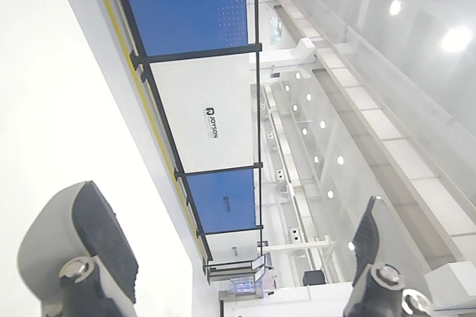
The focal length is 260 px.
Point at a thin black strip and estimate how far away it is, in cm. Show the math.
Pixel: (249, 48)
Edges: (136, 61), (261, 47)
Apparent size = sqrt((261 - 136)^2 + (61 - 47)^2) = 126 px
Actual size ≈ 101.3 cm
Depth = focal length * actual size / apparent size = 260 * 101.3 / 126 = 209.0 cm
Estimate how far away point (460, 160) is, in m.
3.346
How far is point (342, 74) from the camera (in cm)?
511.0
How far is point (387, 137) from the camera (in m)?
4.158
